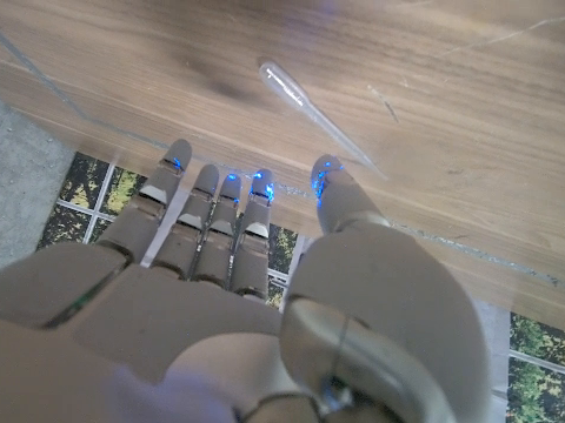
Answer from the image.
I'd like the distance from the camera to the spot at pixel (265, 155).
11.8 inches
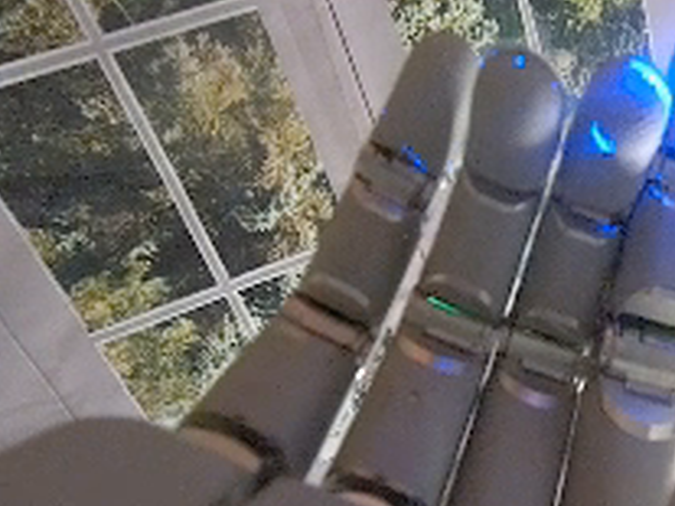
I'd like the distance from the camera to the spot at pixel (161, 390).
30.1 inches
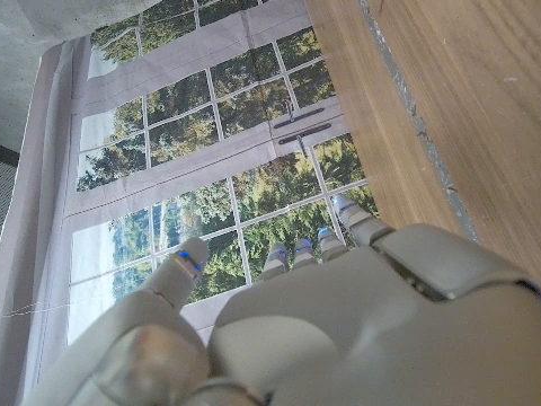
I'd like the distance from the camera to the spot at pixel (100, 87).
32.3 inches
